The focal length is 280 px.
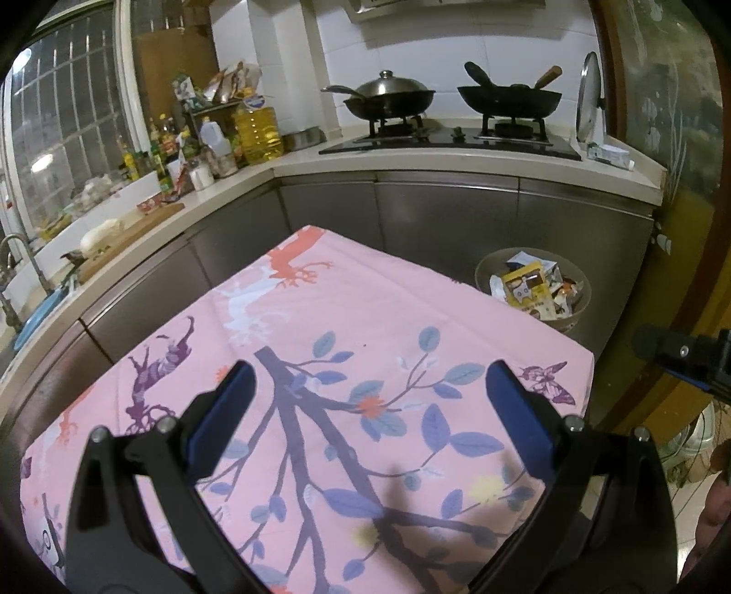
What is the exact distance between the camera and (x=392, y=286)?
0.42 m

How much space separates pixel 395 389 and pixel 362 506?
13.1 cm

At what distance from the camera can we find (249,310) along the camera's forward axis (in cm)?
43.2

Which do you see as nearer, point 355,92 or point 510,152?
point 510,152

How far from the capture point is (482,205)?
617 millimetres

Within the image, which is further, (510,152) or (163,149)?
(163,149)

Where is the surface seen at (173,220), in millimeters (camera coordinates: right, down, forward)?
(-515, -177, 595)

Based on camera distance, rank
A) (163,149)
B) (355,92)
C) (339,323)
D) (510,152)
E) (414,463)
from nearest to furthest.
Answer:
(414,463)
(339,323)
(510,152)
(355,92)
(163,149)

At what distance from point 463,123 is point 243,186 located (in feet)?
2.79

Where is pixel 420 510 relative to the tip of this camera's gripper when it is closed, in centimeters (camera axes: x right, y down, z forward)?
(4.5, 16.1, 5.7)

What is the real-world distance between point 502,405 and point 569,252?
649mm

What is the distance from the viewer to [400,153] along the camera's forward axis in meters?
0.64

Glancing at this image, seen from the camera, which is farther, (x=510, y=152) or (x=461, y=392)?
(x=510, y=152)

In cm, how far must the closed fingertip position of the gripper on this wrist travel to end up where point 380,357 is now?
20.1

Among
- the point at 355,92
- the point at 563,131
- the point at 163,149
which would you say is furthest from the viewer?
the point at 163,149

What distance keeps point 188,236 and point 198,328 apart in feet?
1.23

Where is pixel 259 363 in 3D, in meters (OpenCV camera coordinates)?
(-0.144, 0.098, 0.341)

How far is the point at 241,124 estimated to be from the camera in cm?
90.3

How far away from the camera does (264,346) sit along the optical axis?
36.4 centimetres

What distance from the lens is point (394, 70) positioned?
3.039 ft

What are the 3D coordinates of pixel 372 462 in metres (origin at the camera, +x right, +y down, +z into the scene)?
(0.003, 0.165, 0.230)

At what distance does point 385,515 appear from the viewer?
7.41 inches

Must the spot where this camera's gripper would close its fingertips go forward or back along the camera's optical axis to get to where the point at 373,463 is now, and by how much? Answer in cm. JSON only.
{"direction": "forward", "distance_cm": 9.9}

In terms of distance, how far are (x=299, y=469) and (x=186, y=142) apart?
121.3 cm

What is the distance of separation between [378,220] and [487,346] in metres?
0.56

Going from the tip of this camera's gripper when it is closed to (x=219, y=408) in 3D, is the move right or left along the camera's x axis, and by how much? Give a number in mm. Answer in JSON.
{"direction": "left", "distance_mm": 51}

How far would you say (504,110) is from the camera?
0.58 meters
